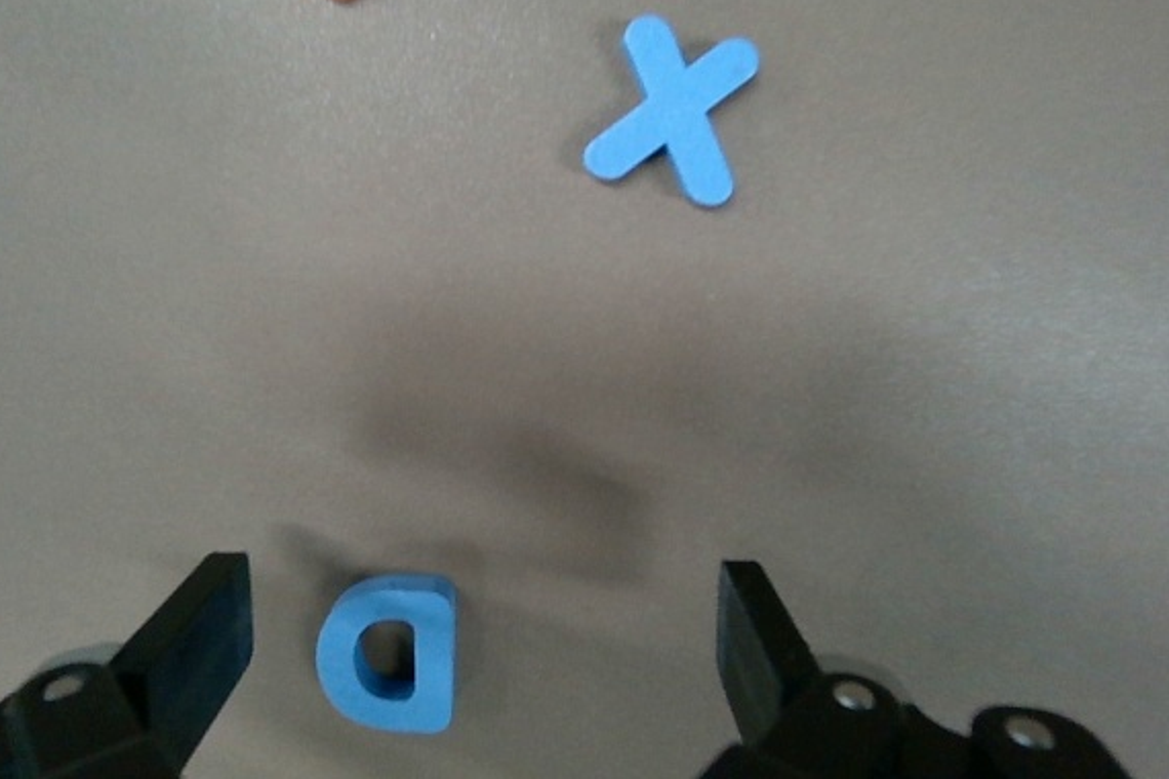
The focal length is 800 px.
Query: How much jaw opening does the blue letter at (368, 698) require? (Unit: millimeters)
Result: 29
